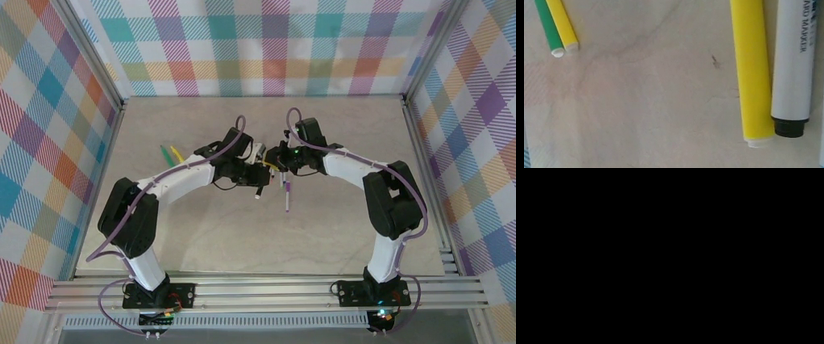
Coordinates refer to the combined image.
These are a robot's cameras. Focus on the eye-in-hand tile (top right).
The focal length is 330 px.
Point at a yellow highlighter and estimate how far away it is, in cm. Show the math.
Location: (748, 43)
Endpoints: (732, 27), (764, 24)
Size in the image = √((764 − 732)² + (27 − 24)²) = 32 px
True size ≈ 1.5 cm
Depth = focal length × true size / size in the image = 330 × 1.5 / 32 = 15.5 cm
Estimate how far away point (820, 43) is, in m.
0.14
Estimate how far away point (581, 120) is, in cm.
39.3
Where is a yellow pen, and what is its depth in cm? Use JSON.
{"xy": [559, 11], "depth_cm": 36.4}
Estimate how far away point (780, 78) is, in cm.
15.1
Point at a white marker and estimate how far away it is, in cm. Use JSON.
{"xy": [794, 67], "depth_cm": 14.7}
